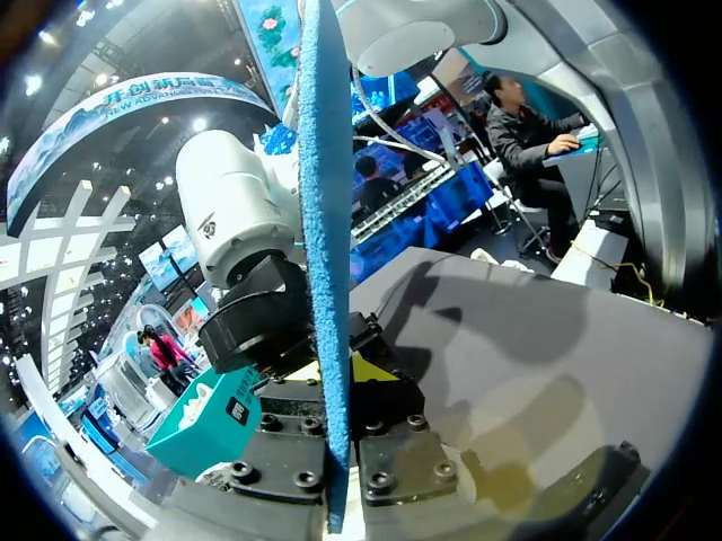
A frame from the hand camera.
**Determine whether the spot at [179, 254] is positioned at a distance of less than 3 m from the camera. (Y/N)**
N

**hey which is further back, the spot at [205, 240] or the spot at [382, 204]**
The spot at [382, 204]

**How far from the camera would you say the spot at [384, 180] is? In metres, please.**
2.48 m

